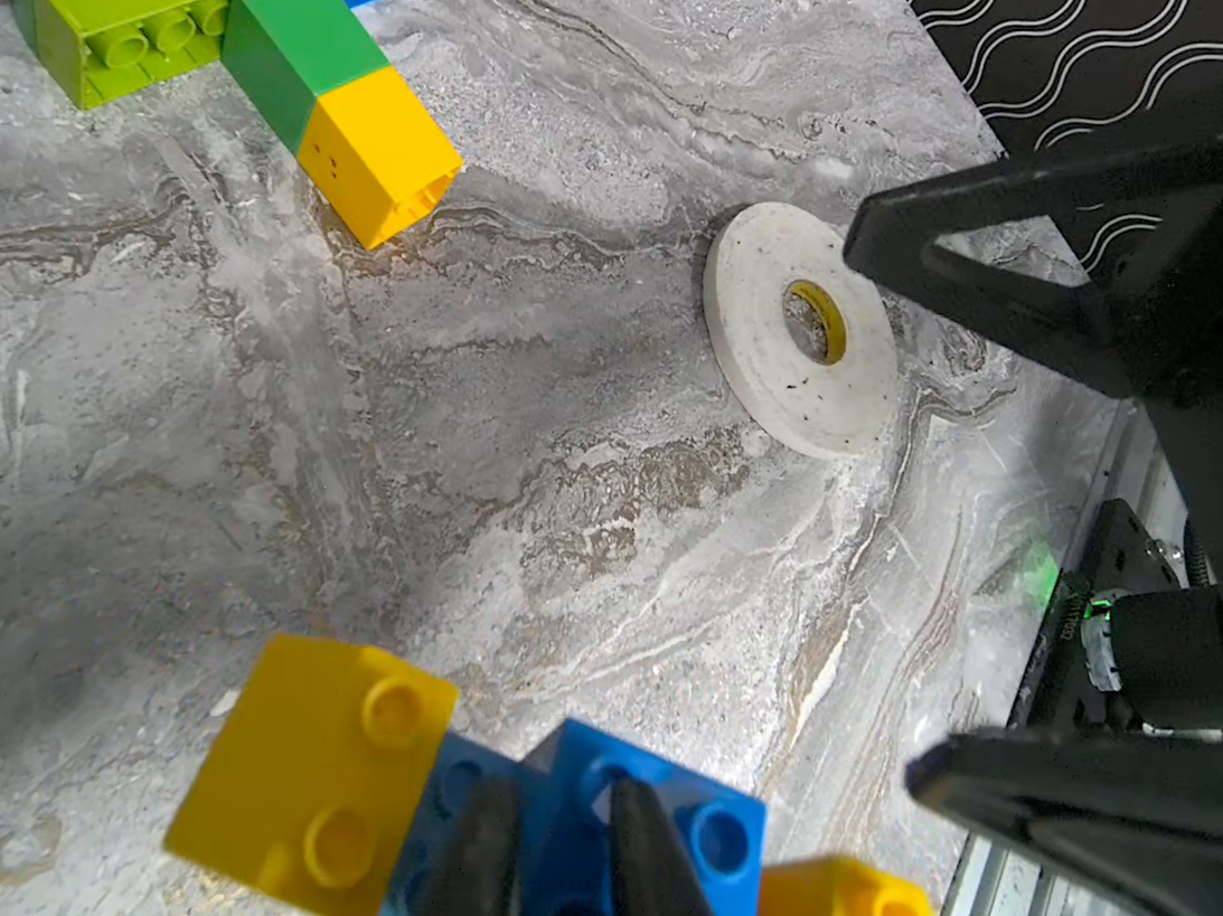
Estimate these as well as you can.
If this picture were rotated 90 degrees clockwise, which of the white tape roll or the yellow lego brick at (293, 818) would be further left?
The yellow lego brick

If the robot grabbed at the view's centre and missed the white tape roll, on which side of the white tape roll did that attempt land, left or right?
Left

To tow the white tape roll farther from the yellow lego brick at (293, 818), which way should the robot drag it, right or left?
Right

